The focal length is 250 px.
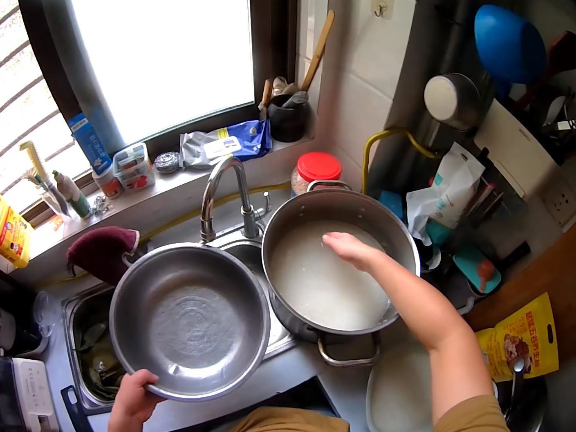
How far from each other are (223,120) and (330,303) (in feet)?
1.884

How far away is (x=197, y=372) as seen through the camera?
0.374 m

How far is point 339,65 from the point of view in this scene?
1.817ft

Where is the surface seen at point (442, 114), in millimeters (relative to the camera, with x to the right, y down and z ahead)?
(285, -186, 369)

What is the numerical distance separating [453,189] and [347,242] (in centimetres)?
28.7

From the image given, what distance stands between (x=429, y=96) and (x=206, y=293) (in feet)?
1.917

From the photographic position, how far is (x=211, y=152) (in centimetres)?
64.3

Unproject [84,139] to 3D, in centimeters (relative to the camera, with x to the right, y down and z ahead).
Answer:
(-46.5, -19.0, 42.4)

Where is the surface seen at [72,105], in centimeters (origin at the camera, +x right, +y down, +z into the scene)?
(-50.4, -28.0, 39.3)

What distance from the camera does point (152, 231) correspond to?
649 mm

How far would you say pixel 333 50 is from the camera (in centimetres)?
51.5

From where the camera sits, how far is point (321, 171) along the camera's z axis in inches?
24.37

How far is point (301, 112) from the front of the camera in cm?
67.1

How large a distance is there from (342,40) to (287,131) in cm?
32.2

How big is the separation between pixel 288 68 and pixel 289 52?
53 millimetres

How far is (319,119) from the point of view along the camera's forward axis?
0.682 m

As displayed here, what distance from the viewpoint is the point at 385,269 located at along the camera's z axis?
0.388m
